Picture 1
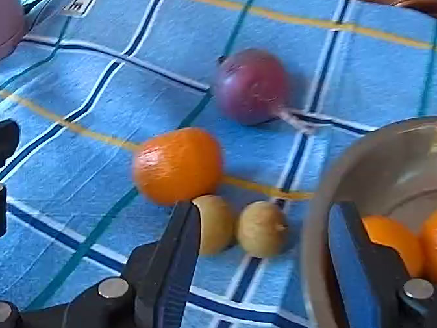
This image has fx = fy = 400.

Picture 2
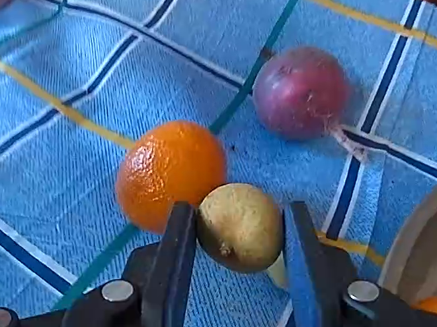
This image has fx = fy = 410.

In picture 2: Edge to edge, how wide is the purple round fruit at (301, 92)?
Looks like 52 millimeters.
